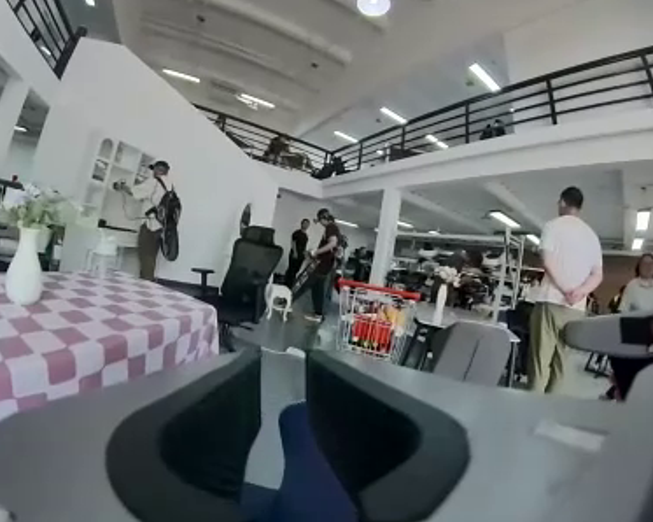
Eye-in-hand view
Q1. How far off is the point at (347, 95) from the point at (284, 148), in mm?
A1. approx. 1875 millimeters

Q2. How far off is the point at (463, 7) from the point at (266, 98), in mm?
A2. approx. 4687 millimeters

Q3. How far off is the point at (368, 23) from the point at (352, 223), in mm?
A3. approx. 4440 millimeters

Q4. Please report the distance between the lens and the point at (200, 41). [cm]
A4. approx. 432.7 centimeters

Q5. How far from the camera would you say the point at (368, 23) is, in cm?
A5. approx. 409.7 centimeters

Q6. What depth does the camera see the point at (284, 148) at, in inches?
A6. approx. 225.5 inches

